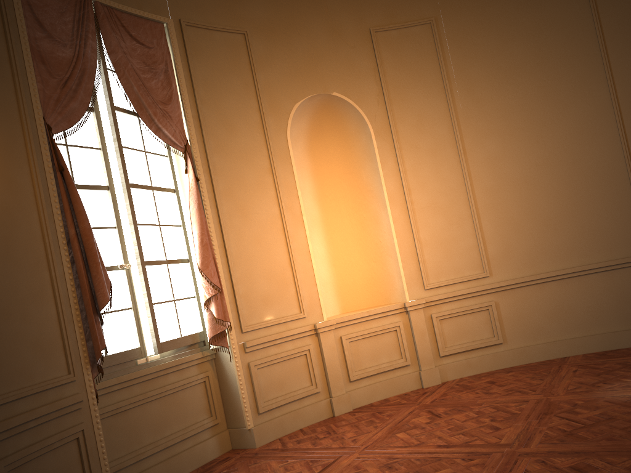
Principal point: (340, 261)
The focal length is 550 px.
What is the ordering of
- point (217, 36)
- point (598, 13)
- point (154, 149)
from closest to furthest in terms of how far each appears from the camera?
1. point (154, 149)
2. point (217, 36)
3. point (598, 13)

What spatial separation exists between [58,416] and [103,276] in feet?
2.93

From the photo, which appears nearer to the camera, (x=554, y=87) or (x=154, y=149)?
(x=154, y=149)

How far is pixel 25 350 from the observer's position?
3072mm

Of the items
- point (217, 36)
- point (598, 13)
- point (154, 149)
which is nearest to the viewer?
point (154, 149)

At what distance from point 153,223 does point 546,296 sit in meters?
3.93

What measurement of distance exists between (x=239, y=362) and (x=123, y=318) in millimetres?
1041

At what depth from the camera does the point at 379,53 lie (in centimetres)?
578

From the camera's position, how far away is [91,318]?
3503 mm

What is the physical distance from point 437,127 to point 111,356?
153 inches

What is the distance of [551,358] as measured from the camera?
5.65m

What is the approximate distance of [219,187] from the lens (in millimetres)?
4820

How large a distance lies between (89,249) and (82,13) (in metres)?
1.87

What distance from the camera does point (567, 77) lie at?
5584 millimetres

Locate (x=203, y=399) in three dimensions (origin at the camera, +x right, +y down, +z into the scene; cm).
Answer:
(-116, 116, 461)

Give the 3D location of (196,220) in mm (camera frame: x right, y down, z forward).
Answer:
(-1197, -344, 4527)

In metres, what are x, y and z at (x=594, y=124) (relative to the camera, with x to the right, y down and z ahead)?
(2.56, -1.38, 5.51)

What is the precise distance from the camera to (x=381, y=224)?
19.0 ft

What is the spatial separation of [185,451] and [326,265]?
93.3 inches

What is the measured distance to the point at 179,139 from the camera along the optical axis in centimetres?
457

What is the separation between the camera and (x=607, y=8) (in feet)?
17.7

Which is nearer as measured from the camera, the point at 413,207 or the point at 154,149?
the point at 154,149
